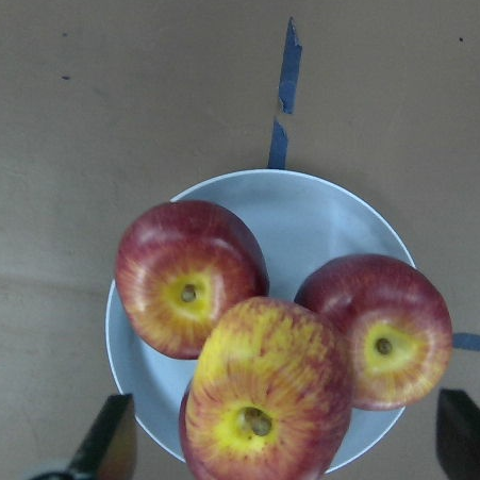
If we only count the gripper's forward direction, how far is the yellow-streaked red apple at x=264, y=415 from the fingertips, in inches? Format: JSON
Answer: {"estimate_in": 0.5}
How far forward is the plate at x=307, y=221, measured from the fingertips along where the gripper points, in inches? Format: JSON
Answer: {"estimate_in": 5.0}
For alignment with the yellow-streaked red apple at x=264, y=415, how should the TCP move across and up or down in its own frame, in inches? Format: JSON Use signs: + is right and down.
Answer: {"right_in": -0.2, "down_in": 0.4}
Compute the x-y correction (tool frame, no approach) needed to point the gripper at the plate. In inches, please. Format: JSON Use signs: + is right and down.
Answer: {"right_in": 0.9, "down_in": -1.9}
